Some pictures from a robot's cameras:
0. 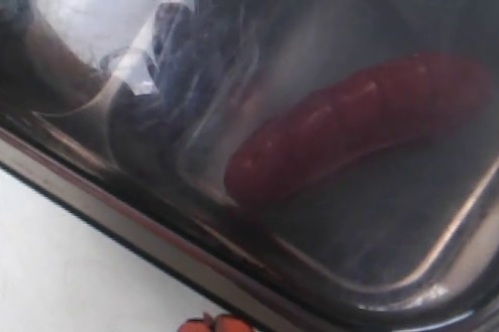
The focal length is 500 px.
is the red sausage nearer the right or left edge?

right

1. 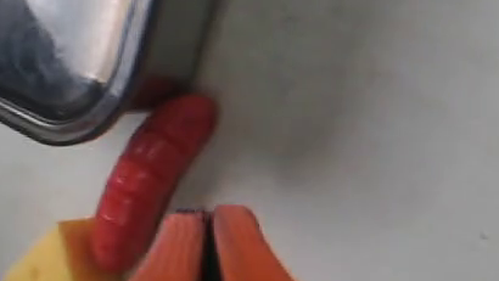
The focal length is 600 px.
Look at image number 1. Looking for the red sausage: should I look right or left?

left

